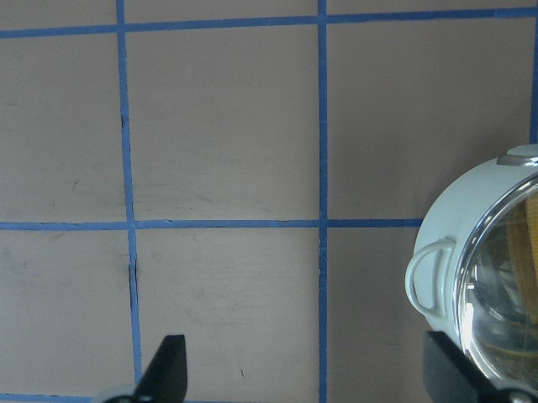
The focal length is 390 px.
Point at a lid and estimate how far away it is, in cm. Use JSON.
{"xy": [496, 300], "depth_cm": 42.3}
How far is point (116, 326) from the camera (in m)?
0.505
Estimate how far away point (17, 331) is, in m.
0.516
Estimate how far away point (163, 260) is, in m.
0.492
